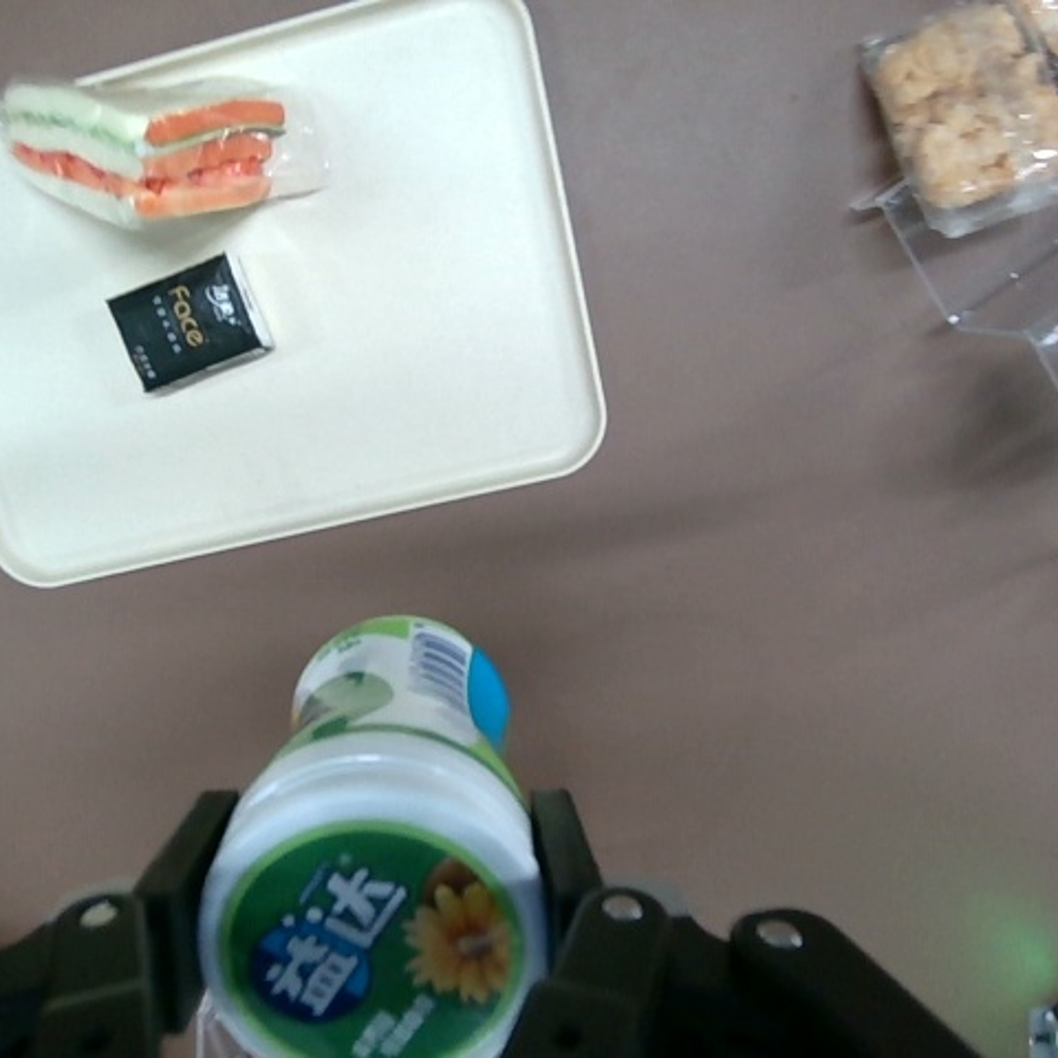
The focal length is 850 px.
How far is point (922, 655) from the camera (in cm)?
51.3
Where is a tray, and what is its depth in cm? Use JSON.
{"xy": [391, 329], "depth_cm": 48.2}
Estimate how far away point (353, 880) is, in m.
0.122
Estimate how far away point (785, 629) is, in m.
0.513
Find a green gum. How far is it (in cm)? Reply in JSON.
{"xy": [378, 882], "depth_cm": 12.3}
